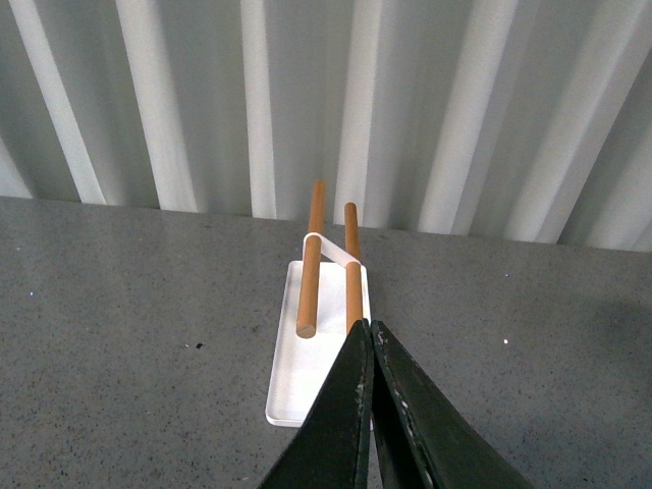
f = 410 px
(1) Tell me the depth offset from the spot at pixel 201,17 to the spot at pixel 514,178.
Solution: Roughly 12.4 centimeters farther from the camera.
(2) How much distance lies between the spot at pixel 235,193 and the spot at pixel 202,154, point to point?
Solution: 9.0 centimeters
(3) Need to know how much deeper the spot at pixel 235,193 is than the spot at pixel 468,320.
Solution: The spot at pixel 235,193 sits 19.6 centimeters further back.
(4) Could you estimate how far the spot at pixel 512,292 is from the camera?
Solution: Around 56.2 centimeters.
(5) How far off is the spot at pixel 514,178 from the spot at pixel 201,17?
Solution: That's roughly 52.8 centimeters.
